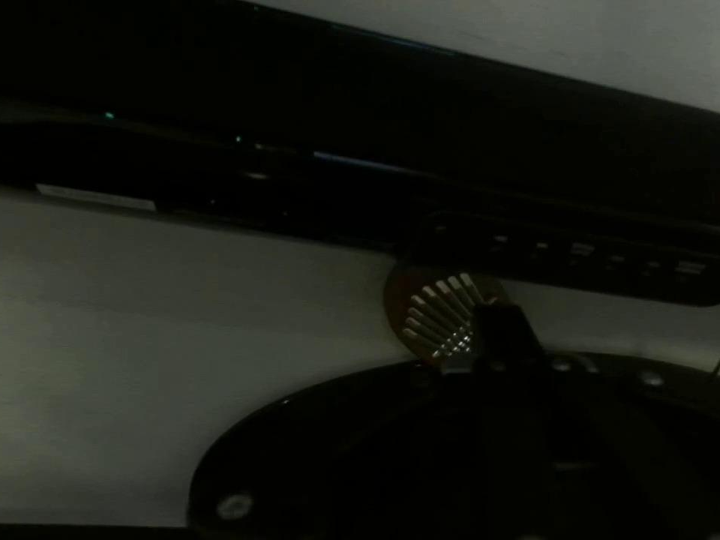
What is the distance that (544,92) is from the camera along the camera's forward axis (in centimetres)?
18.2

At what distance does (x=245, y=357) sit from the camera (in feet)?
0.904

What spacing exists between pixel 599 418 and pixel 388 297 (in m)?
0.160

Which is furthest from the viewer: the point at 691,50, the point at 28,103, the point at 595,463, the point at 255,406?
the point at 255,406

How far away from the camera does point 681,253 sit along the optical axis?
16.5 cm

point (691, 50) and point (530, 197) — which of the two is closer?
point (530, 197)

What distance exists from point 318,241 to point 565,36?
137 millimetres

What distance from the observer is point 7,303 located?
0.839 feet

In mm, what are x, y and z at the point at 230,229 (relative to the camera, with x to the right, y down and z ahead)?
(-39, -12, 171)

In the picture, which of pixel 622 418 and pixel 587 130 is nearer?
pixel 622 418

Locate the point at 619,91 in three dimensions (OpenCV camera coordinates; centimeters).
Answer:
(9.5, -6.5, 19.6)

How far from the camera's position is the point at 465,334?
247 mm

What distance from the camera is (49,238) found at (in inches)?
9.58

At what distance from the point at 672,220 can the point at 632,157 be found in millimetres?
25

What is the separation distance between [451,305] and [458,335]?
1.6 centimetres

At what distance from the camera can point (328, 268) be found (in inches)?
10.08

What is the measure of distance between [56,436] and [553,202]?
270 millimetres

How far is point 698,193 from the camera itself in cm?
17.0

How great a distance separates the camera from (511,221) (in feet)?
0.518

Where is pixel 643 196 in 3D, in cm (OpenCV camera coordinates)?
(8.8, -2.3, 16.5)

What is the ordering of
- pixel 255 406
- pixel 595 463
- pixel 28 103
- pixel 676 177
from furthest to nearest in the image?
pixel 255 406 → pixel 676 177 → pixel 28 103 → pixel 595 463

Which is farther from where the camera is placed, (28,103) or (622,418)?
(28,103)

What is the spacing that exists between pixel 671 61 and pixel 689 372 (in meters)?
0.168
